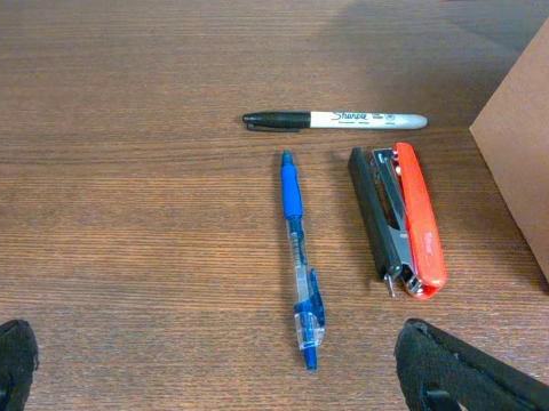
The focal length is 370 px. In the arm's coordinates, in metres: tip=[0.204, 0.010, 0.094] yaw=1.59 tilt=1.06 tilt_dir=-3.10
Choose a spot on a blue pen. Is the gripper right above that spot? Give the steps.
Blue pen: pixel (309, 306)
Spot straight below the gripper: (228, 397)
Gap right in the picture ~ 0.044 m
Gap up in the picture ~ 0.043 m
Picture right, in the arm's axes = (cos(yaw), sin(yaw)) = (cos(1.59), sin(1.59)) = (-0.019, 1.000)
Picture up, in the arm's axes = (-sin(yaw), cos(yaw)) = (-1.000, -0.019)
Move = gap right * picture right + gap up * picture up = 0.044 * (-0.019, 1.000) + 0.043 * (-1.000, -0.019) = (-0.044, 0.043) m
Goal = tip + move = (0.204, 0.010) + (-0.044, 0.043) = (0.160, 0.053) m
Distance to move = sqrt((-0.044)**2 + 0.043**2) = 0.062 m
Lined up (within 0.02 m)? 0.062 >= 0.02, so no
